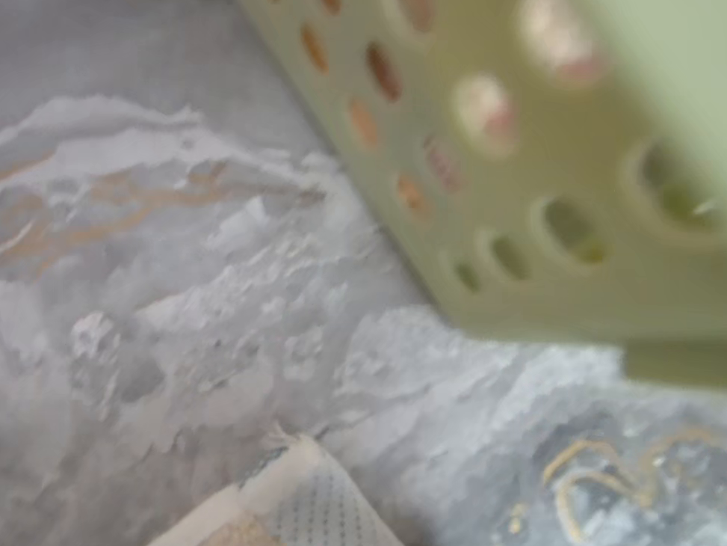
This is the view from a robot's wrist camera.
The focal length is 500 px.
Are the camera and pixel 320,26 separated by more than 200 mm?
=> no
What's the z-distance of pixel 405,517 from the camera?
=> 103 mm
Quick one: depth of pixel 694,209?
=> 45 mm
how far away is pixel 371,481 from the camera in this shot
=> 103 mm
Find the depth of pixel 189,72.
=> 108 mm
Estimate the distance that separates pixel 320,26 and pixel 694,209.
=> 58 mm
